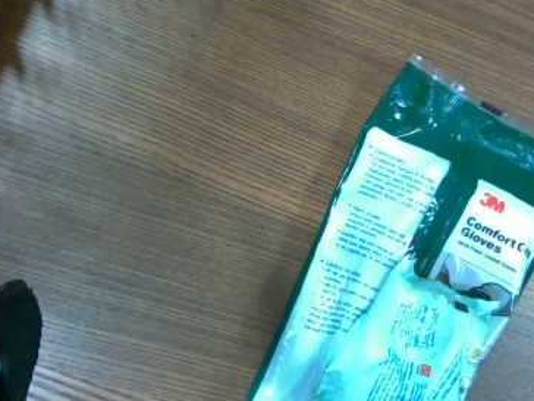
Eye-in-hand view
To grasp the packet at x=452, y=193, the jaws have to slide right.
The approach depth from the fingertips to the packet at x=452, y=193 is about 16.0 centimetres.
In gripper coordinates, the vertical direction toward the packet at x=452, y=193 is down.
